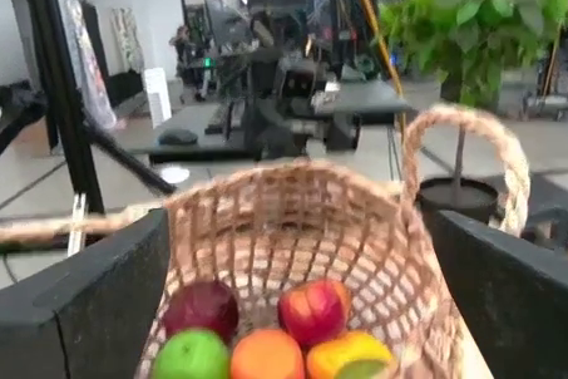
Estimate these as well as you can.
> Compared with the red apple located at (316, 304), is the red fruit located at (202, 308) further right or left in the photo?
left
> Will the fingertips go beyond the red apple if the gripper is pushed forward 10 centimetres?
no
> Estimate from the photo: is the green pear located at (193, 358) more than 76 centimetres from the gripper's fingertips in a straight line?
no
